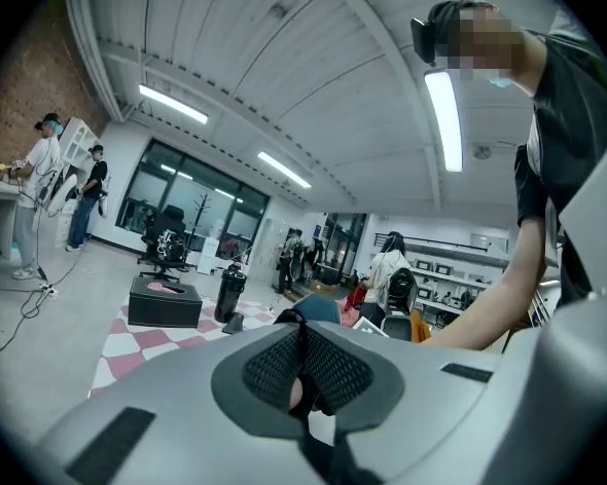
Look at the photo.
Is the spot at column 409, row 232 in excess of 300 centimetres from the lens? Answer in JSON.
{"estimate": true}
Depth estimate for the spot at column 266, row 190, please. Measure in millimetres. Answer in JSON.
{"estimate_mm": 4166}
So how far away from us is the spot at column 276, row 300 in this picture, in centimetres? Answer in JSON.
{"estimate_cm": 331}
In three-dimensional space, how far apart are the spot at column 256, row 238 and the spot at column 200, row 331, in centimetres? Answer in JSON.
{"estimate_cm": 399}
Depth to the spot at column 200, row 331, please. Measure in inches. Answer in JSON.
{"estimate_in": 15}
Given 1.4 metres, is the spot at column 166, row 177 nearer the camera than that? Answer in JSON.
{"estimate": false}
